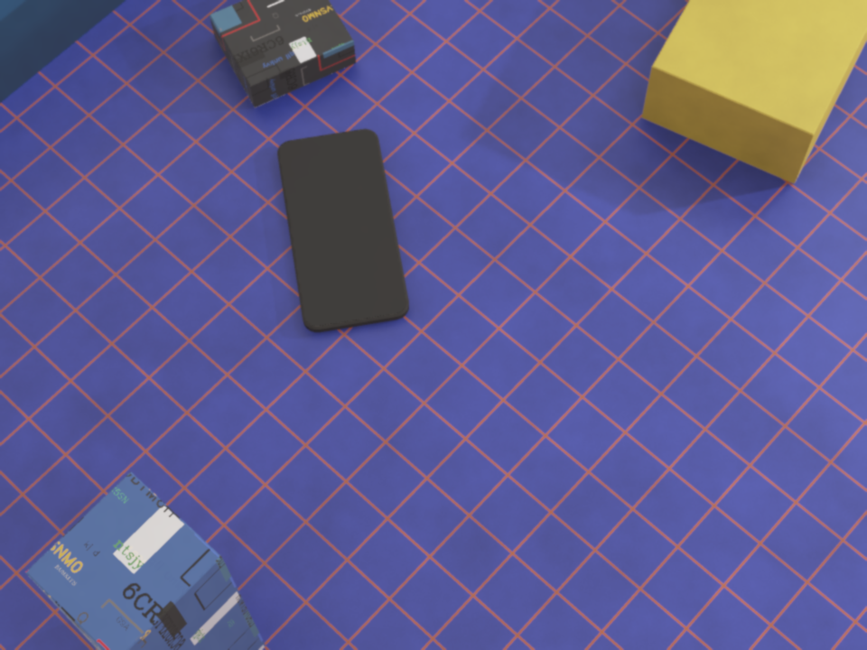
Tell me how far into the scene the phone located at (342, 231) sits, measured from the camera. Roughly is fine.
Answer:
About 107 cm from the camera.
Give me the range from the camera to pixel (100, 142). Roughly is fine.
Answer:
Depth: 111 cm.
What is the distance between the camera and the box located at (282, 44)? Roughly is fine.
Answer:
Approximately 111 cm.
